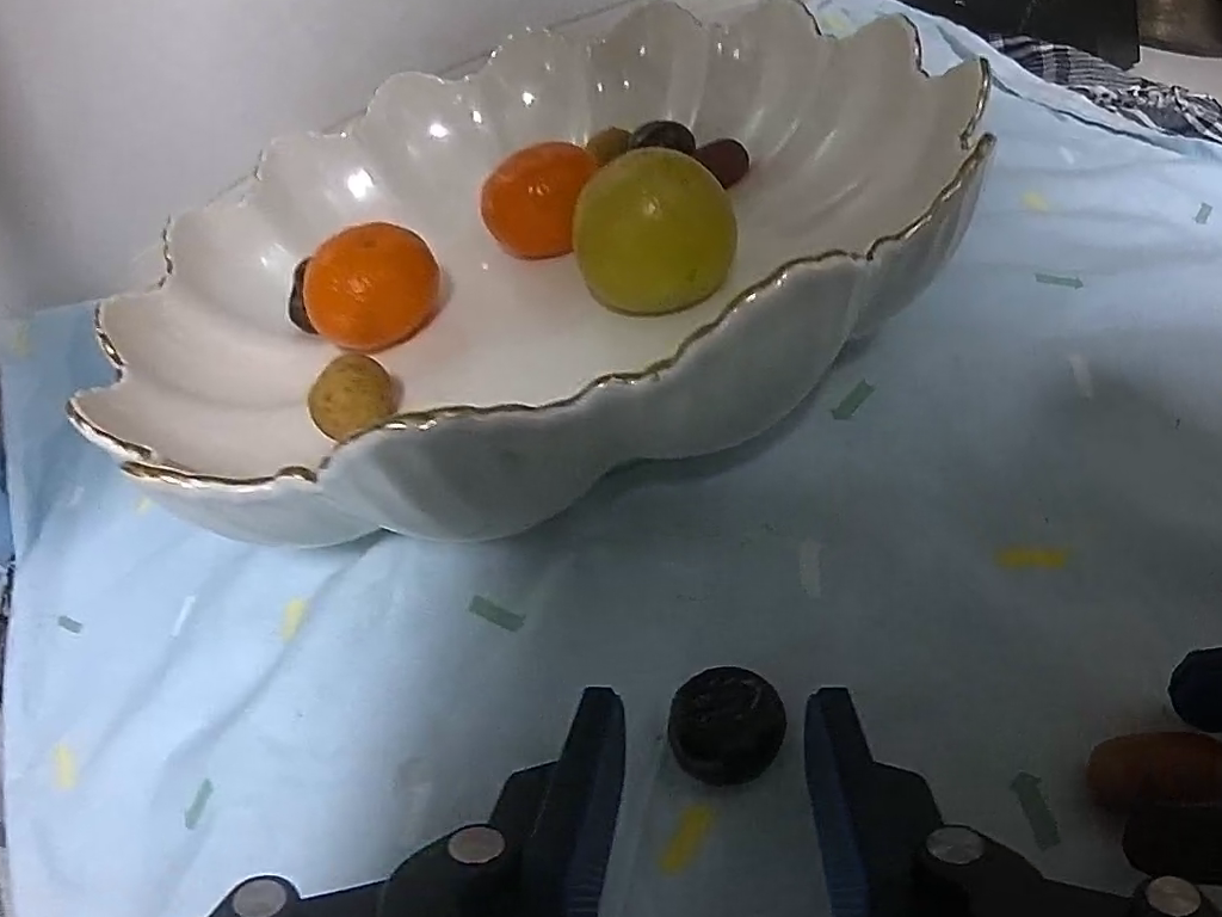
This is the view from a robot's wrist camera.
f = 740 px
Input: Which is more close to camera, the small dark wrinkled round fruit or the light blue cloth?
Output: the small dark wrinkled round fruit
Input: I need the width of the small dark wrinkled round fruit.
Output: roughly 0.8 in
